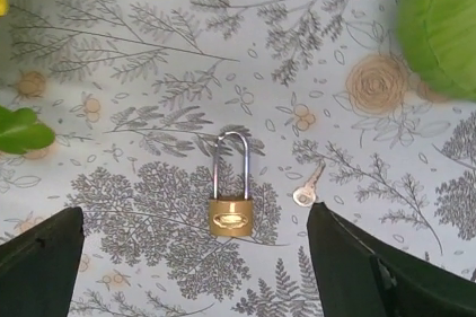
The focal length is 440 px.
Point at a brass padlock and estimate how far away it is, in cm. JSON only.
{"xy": [230, 211], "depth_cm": 30.2}
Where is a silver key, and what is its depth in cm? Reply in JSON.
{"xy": [303, 194], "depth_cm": 30.8}
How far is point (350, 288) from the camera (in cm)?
11.0
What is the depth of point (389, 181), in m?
0.30
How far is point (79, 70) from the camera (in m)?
0.30
